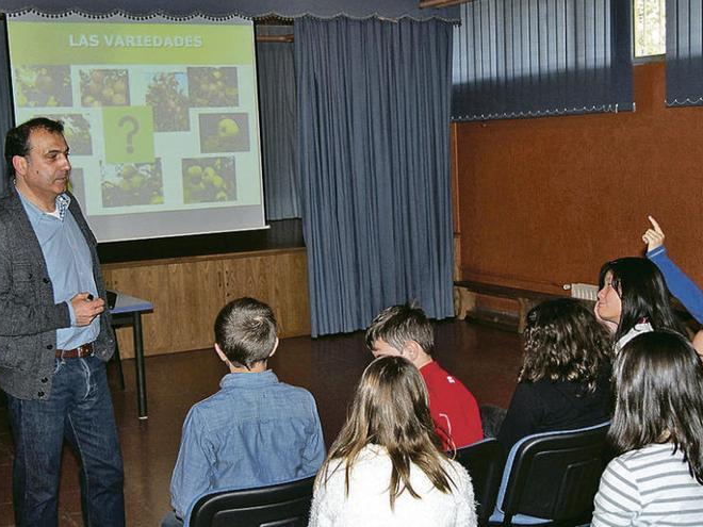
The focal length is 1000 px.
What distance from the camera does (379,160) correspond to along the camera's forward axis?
8177mm

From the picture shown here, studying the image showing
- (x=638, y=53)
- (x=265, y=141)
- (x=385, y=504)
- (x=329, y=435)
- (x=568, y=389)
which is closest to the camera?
(x=385, y=504)

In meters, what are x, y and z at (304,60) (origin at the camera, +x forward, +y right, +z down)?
(7.81, -0.37, -1.59)

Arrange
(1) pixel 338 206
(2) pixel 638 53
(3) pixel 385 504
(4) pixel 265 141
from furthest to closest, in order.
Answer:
(4) pixel 265 141, (1) pixel 338 206, (2) pixel 638 53, (3) pixel 385 504

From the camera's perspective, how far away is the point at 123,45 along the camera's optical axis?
285 inches

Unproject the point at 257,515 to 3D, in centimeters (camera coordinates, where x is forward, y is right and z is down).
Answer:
(237, -22, 60)

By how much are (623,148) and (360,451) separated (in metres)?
5.26

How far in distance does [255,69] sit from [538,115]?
221 centimetres

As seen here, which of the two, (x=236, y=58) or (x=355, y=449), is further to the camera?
(x=236, y=58)

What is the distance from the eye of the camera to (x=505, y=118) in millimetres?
7970

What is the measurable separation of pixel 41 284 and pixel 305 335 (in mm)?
5105

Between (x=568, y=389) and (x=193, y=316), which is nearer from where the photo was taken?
(x=568, y=389)

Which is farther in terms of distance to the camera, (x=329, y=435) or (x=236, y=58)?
(x=236, y=58)

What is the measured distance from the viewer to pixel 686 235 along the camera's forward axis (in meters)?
6.52

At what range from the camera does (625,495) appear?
86.0 inches

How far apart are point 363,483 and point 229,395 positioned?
0.71 meters

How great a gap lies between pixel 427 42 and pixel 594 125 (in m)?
1.77

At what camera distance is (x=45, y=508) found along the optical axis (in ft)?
10.3

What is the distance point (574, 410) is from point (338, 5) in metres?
5.49

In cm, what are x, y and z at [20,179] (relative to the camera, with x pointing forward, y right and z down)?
(317, -104, -26)

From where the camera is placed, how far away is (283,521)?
2422 millimetres

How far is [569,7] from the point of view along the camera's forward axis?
7.12 metres

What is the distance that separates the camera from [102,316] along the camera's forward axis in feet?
10.9
